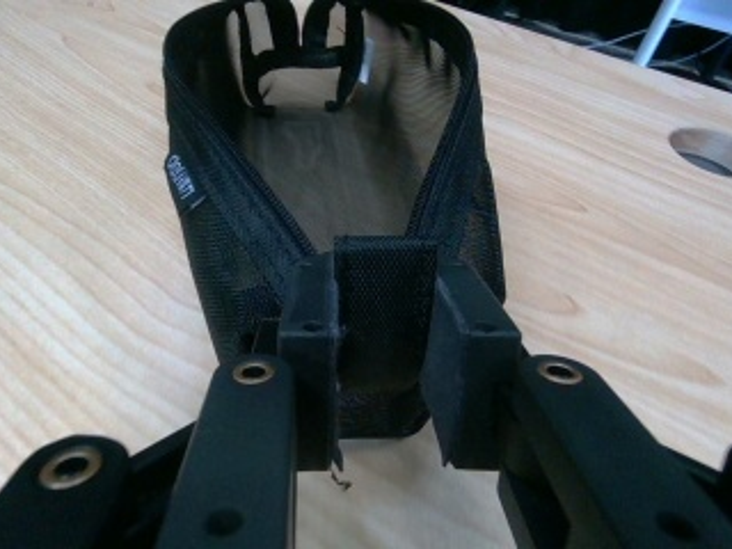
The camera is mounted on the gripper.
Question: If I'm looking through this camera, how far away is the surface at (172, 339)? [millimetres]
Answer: 169mm.

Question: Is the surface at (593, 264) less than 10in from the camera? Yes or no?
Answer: Yes.

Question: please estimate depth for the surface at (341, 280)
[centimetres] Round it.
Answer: 9cm.

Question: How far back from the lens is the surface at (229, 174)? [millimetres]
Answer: 123mm.

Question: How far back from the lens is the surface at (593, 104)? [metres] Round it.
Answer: 0.32m.

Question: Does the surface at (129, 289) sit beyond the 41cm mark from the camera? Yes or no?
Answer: No.

